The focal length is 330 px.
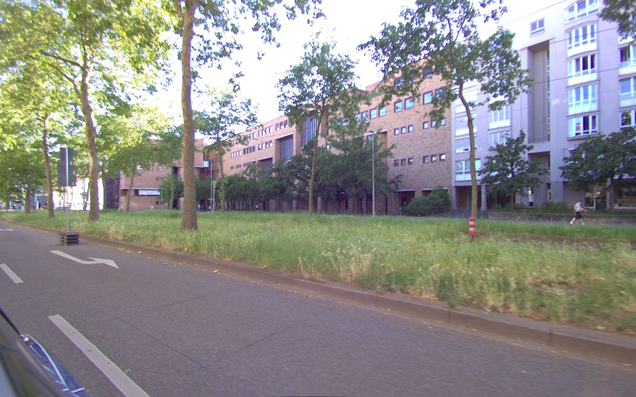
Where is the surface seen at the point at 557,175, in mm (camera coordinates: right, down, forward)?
(23527, -2041, 31733)

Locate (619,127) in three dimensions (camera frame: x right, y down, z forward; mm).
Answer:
(26244, -5803, 28272)

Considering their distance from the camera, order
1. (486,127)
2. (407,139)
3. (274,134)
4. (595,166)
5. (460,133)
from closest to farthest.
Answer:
1. (595,166)
2. (486,127)
3. (460,133)
4. (407,139)
5. (274,134)

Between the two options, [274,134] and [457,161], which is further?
[274,134]

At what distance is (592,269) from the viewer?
5.64m

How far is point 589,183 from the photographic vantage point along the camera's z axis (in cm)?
2645

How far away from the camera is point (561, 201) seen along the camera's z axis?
31.5m

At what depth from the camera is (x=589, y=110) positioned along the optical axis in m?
29.7

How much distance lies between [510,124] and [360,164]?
16471mm

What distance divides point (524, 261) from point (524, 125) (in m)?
34.8

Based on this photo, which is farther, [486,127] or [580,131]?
[486,127]

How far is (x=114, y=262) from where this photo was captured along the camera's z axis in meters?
9.04

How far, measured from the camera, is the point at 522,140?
29.0 meters

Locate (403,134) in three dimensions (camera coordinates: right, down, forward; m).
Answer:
(13.34, -9.02, 48.62)

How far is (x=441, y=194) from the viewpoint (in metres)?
39.7

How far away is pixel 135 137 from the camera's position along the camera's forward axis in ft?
153

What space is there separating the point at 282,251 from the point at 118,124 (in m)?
44.9

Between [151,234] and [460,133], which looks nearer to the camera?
[151,234]

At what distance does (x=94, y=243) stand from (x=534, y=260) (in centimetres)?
1430

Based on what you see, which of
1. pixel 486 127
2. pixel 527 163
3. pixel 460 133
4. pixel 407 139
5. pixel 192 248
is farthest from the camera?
pixel 407 139

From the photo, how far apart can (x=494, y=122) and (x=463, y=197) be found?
1032 cm

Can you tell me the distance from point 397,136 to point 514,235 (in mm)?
37570

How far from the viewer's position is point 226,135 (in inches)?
1280
